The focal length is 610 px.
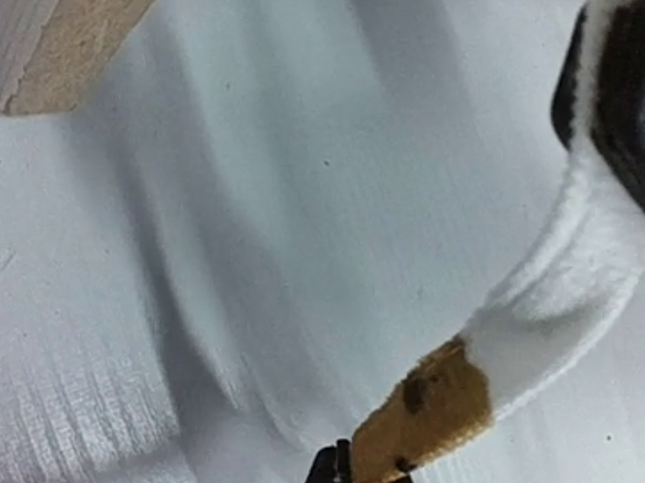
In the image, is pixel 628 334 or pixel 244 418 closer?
pixel 244 418

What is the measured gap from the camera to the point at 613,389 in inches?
7.72

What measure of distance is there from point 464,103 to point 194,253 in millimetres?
100

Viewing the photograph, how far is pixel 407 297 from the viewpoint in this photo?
0.471 ft

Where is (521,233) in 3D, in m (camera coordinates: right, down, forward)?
(0.061, -0.002, 0.178)

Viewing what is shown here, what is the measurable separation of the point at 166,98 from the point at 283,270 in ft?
0.137

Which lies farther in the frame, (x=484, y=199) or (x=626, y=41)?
(x=484, y=199)

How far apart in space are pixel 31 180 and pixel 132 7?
42 millimetres

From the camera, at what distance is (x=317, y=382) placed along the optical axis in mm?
124

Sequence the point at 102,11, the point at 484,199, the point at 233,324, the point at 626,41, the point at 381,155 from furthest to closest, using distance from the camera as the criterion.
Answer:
1. the point at 484,199
2. the point at 381,155
3. the point at 233,324
4. the point at 102,11
5. the point at 626,41

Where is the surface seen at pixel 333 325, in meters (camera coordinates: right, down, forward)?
(0.002, 0.018, 0.129)

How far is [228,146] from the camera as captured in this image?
12.1 cm

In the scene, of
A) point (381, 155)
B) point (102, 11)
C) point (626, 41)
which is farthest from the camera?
point (381, 155)

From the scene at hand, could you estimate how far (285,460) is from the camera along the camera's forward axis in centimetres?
11.6

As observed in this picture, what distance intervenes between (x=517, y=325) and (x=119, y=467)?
0.234ft

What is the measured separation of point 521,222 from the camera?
0.179m

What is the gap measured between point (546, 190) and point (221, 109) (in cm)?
11.9

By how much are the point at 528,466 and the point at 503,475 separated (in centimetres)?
1.2

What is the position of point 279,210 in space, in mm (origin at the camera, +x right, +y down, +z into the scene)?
(-9, -6, 126)

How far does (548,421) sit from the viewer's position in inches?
6.65

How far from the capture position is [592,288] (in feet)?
0.194

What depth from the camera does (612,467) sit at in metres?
0.188

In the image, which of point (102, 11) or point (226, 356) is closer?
point (102, 11)
